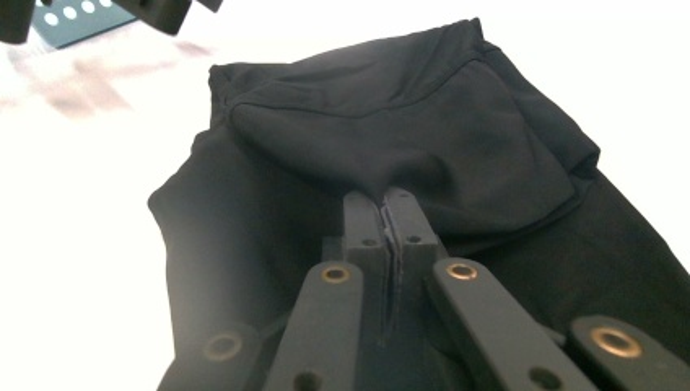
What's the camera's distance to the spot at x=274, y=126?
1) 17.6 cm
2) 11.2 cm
1
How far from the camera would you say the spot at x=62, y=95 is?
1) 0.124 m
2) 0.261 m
2
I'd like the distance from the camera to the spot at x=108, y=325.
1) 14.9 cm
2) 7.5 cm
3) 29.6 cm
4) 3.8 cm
1
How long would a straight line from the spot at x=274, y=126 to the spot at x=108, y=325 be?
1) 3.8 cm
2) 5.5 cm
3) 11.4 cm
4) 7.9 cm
3
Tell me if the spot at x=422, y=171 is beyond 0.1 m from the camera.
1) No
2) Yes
2
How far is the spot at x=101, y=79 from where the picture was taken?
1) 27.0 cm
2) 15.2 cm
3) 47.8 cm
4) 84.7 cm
1
